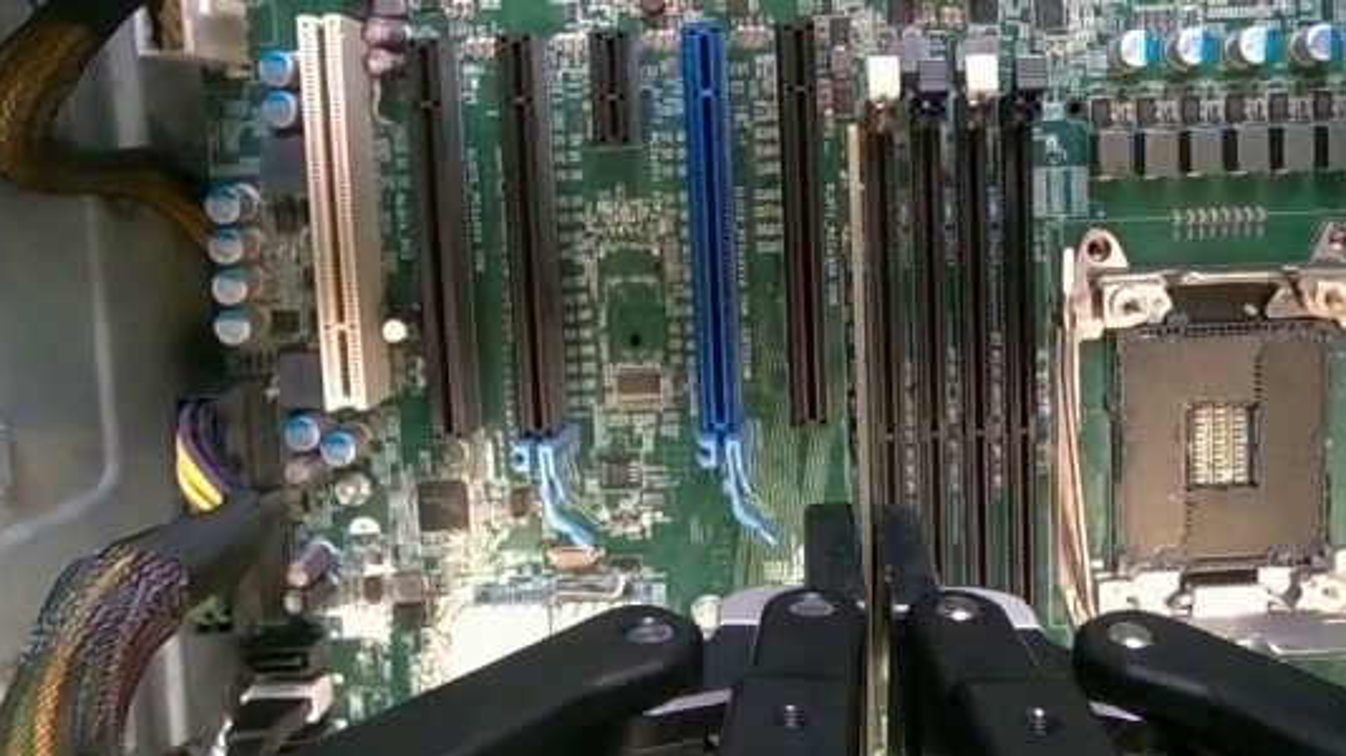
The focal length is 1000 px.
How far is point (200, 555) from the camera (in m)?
0.163
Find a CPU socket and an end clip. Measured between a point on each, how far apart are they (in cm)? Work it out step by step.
CPU socket: at (1226, 444), depth: about 22.9 cm
End clip: at (885, 84), depth: about 20.7 cm
Offset in the image plane: about 11.4 cm
Depth offset = 22.9 - 20.7 = 2.2 cm
Total distance = sqrt(offset in the image plane^2 + depth offset^2) = sqrt(11.4^2 + 2.2^2) = 11.6 cm
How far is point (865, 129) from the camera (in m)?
0.220
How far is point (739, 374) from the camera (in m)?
0.224
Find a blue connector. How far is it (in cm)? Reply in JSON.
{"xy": [712, 245], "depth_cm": 21.7}
